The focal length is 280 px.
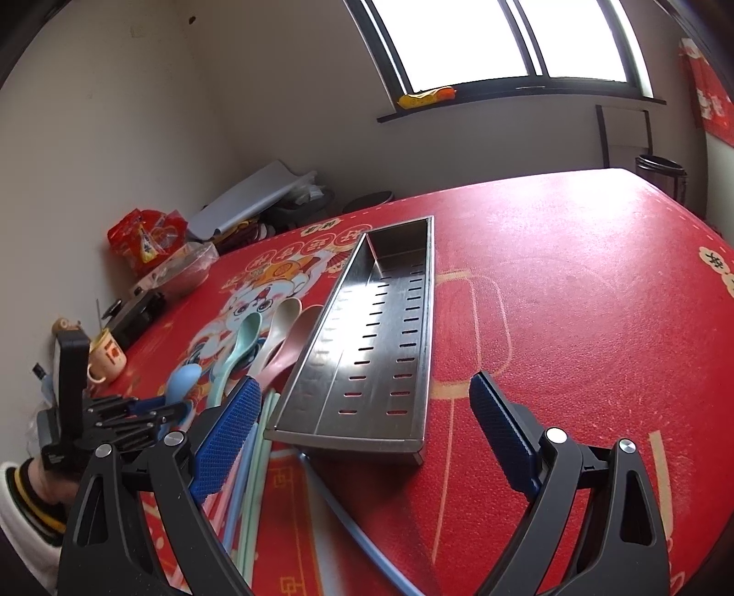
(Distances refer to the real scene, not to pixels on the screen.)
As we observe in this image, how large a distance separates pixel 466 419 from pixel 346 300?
0.519ft

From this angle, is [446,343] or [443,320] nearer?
[446,343]

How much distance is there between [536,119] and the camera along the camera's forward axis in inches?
33.17

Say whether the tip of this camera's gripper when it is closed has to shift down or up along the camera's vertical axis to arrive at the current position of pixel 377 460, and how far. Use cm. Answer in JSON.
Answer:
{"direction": "down", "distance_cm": 5.4}

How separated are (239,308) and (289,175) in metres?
1.065

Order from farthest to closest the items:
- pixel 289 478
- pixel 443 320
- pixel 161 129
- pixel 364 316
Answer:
pixel 161 129 → pixel 364 316 → pixel 443 320 → pixel 289 478

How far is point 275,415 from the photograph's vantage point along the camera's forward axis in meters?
0.163

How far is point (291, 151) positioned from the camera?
1.209 m

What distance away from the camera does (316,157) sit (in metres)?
1.210

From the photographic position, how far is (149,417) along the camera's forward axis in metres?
0.194

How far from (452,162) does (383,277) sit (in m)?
1.015

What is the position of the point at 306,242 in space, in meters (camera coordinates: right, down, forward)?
(-0.112, -0.126, 0.554)

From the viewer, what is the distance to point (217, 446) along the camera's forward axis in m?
0.075

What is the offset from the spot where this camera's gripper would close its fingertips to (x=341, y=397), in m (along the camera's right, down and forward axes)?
(-0.016, 0.034, 0.079)

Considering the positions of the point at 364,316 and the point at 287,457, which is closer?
the point at 287,457

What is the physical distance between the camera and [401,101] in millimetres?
974

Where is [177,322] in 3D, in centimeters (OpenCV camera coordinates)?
(-37.8, 3.5, 49.3)

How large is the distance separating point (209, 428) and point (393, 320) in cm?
20.2

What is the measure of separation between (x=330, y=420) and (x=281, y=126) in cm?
138.5

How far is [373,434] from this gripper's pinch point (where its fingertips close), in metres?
0.066

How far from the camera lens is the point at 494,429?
8.6 centimetres

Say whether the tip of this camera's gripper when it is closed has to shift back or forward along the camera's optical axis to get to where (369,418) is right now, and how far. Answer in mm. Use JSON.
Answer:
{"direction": "forward", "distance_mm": 56}

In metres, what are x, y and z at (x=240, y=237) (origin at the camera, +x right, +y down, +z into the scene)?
(-0.425, -0.235, 0.910)

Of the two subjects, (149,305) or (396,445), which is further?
(149,305)

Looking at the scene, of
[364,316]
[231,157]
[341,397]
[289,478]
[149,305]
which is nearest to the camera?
[289,478]

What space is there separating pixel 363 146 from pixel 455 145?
406 mm

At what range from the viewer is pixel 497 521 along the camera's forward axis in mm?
100
